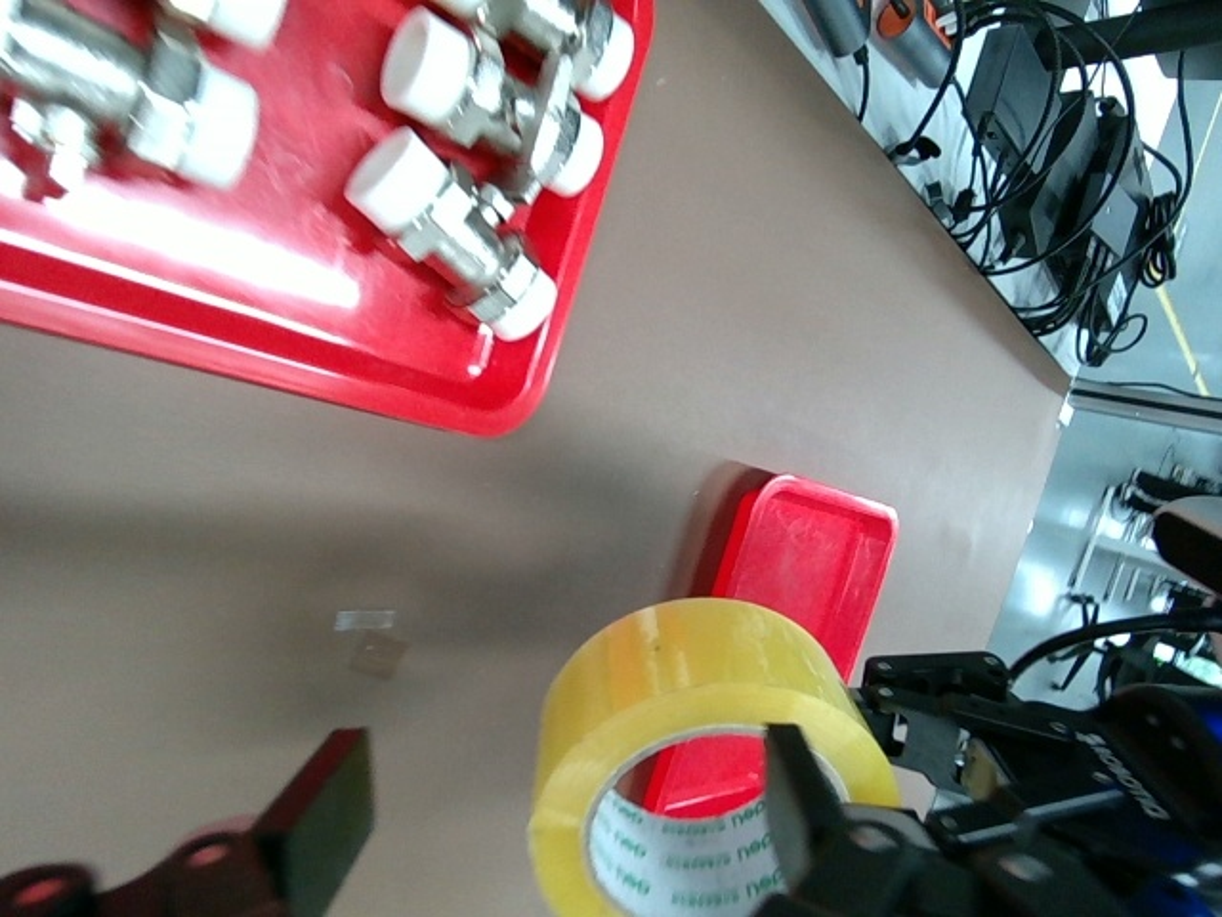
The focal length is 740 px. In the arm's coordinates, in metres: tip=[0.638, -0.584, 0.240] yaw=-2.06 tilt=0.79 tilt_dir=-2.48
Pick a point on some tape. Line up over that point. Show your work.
Tape: at (694, 667)
Where the gripper would land: (227, 464)
Offset right in the image ≈ 0.067 m
Offset up in the image ≈ -0.026 m
Image right, in the arm's axes = (cos(yaw), sin(yaw)) = (cos(-2.06), sin(-2.06)) = (-0.470, -0.883)
Image up, in the arm's axes = (-sin(yaw), cos(yaw)) = (0.883, -0.470)
Move = offset right * image right + offset up * image up = 0.067 * (-0.470, -0.883) + (-0.026) * (0.883, -0.470) = (-0.054, -0.047) m
Target = tip + move = (0.638, -0.584) + (-0.054, -0.047) = (0.584, -0.631) m
Distance to move = sqrt((-0.054)^2 + (-0.047)^2) = 0.072 m
Lined up before moving (within 0.02 m)? 0.072 >= 0.02, so no
